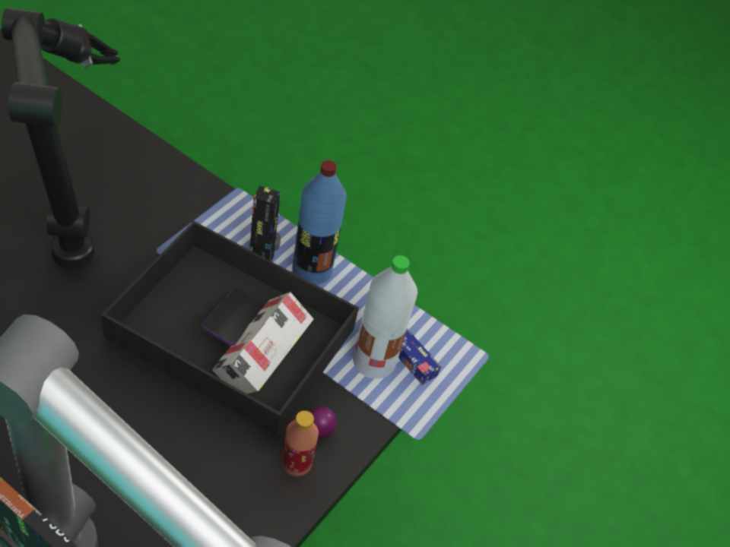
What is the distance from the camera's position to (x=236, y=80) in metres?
3.49

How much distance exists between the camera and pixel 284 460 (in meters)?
1.67

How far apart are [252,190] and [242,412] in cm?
150.8

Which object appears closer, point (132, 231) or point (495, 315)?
point (132, 231)

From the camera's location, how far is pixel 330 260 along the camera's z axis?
6.345 feet

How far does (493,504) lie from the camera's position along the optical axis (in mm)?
2517

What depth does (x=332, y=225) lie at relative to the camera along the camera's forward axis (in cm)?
183.9

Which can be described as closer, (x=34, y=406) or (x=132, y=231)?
(x=34, y=406)

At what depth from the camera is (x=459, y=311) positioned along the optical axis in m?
2.93

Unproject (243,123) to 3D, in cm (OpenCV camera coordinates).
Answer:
(-43.8, -54.2, 333.9)

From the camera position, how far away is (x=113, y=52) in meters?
2.13

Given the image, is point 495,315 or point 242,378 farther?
point 495,315

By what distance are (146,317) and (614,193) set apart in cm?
208.1

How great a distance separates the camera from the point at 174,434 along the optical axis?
1704mm

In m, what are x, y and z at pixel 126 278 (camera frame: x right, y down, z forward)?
(-0.494, 0.010, 1.915)

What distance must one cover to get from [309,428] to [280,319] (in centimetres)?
27.5

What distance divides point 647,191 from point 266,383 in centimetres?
210.6
